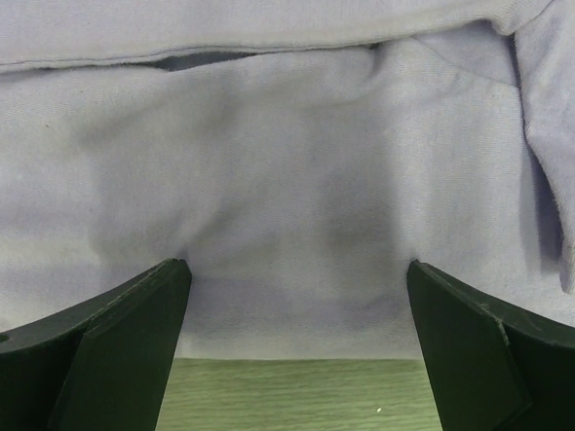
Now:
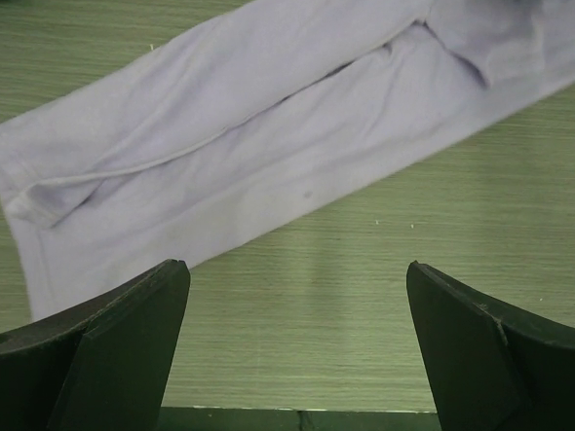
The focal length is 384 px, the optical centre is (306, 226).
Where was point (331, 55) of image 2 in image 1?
out of view
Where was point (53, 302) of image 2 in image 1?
out of view
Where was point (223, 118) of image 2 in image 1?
out of view
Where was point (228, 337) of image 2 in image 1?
out of view
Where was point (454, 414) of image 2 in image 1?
on the gripper
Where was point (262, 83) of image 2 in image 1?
out of view
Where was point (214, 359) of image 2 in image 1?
out of view
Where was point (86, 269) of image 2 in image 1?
out of view
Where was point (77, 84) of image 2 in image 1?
out of view
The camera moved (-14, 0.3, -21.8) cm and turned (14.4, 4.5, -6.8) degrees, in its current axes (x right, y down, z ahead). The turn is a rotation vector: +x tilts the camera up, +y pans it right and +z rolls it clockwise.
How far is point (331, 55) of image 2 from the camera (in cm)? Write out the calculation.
In image 1: out of view, so can't triangulate
Estimated depth ≈ 37.8 cm
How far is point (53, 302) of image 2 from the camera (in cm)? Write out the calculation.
In image 1: out of view, so can't triangulate
Estimated depth ≈ 33.7 cm
